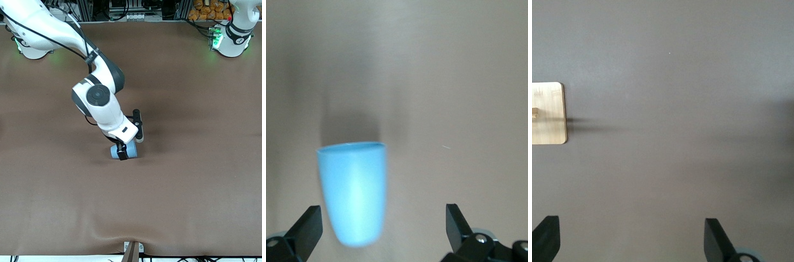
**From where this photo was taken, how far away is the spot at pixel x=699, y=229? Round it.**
About 68 cm.

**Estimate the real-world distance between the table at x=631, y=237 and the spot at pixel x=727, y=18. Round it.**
It comes to 62 cm.

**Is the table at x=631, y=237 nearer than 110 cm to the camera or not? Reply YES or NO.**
YES

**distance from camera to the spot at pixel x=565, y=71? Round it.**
Looks like 62 cm.

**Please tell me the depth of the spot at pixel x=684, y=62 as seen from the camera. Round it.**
I'd estimate 62 cm.

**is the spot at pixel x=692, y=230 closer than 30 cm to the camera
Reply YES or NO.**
NO

